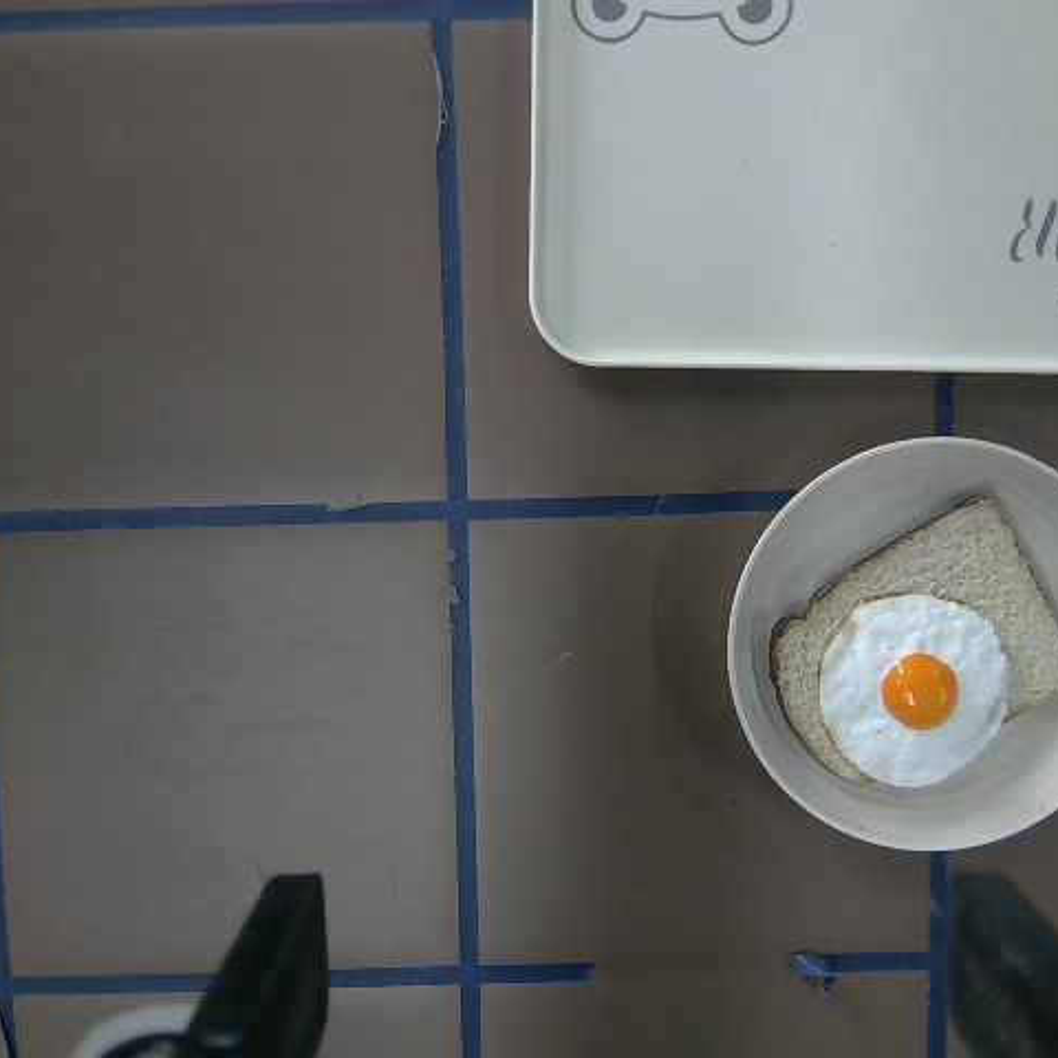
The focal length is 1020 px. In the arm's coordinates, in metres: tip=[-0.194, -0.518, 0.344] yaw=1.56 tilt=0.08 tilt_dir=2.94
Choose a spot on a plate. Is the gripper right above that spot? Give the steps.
Plate: pixel (1039, 790)
Where the gripper would land: (569, 625)
Gap right in the image ~ 0.225 m
Gap up in the image ~ -0.082 m
Image right, in the arm's axes = (cos(yaw), sin(yaw)) = (cos(1.56), sin(1.56)) = (0.011, 1.000)
Image up, in the arm's axes = (-sin(yaw), cos(yaw)) = (-1.000, 0.011)
Move = gap right * image right + gap up * image up = 0.225 * (0.011, 1.000) + (-0.082) * (-1.000, 0.011) = (0.084, 0.224) m
Target = tip + move = (-0.194, -0.518) + (0.084, 0.224) = (-0.110, -0.294) m
Length of the move = sqrt(0.084**2 + 0.224**2) = 0.239 m
Lined up (within 0.02 m)? 0.239 >= 0.02, so no
